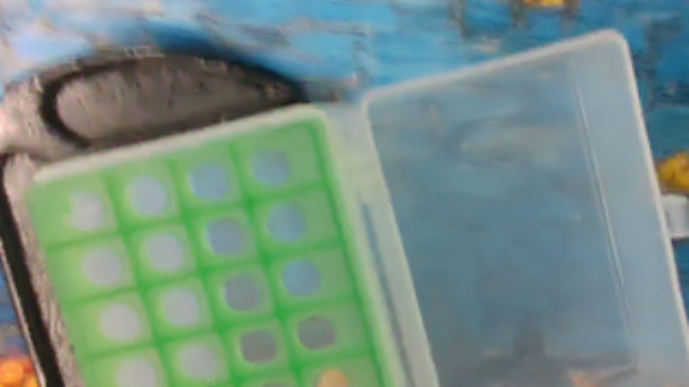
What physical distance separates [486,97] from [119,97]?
0.480ft

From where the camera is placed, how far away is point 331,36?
1.333 ft

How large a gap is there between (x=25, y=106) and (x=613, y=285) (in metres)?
0.248

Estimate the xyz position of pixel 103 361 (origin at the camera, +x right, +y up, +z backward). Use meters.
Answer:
(-0.068, -0.048, -0.294)

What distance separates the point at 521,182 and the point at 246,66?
12.0 centimetres

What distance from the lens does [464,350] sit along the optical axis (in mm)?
415

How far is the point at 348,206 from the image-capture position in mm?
280

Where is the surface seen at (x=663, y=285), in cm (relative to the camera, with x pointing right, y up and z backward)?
(10.5, -3.0, -31.5)

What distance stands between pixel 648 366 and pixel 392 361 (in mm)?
109

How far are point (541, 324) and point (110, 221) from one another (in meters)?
0.197

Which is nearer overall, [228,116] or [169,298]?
[169,298]

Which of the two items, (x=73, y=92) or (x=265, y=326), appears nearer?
(x=265, y=326)

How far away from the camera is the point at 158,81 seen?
0.406 metres

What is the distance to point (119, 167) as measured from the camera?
11.25 inches

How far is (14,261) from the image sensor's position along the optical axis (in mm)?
427

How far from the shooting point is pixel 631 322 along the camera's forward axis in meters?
0.343

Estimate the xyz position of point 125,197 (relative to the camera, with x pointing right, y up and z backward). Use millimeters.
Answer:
(-60, -1, -286)

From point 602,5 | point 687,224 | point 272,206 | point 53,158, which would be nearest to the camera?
point 272,206

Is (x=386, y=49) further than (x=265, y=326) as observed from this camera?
Yes

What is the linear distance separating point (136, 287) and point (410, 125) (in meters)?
0.153

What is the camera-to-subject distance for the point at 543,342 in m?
0.410

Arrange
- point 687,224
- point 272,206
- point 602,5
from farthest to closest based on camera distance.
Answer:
point 602,5 → point 687,224 → point 272,206

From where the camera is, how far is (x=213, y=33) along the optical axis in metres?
0.411
